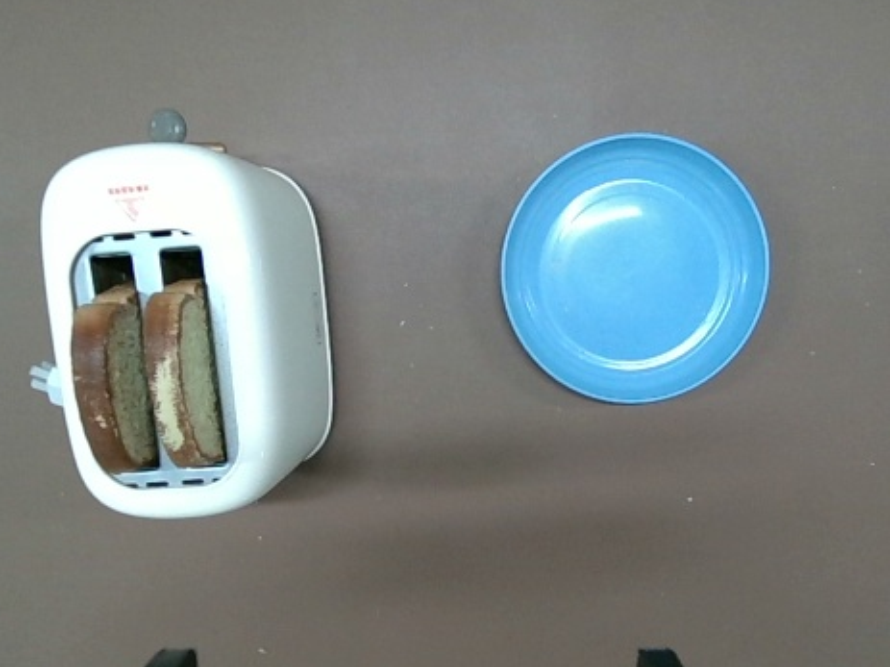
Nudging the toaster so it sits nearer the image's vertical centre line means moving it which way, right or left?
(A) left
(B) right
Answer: B
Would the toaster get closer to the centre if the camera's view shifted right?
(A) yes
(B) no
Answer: B
